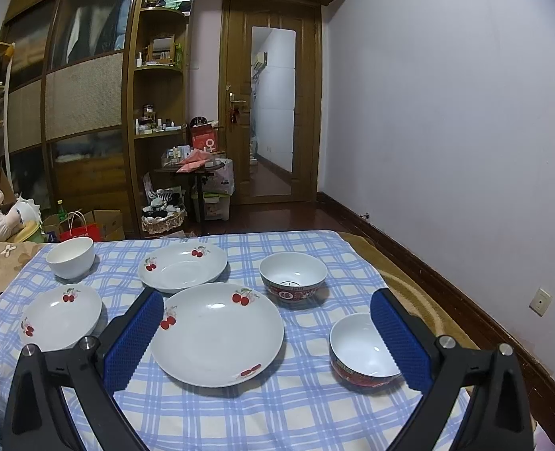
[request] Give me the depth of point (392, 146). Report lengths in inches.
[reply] It's 52.5 inches away.
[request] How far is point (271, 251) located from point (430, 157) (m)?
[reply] It comes to 1.040 metres.
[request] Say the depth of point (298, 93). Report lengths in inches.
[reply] About 77.2 inches from the camera.
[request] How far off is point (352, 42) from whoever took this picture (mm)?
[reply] Maybe 1472 millimetres.
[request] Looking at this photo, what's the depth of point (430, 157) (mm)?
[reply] I'd say 1061 millimetres.
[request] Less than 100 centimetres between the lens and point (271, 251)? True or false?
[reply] True
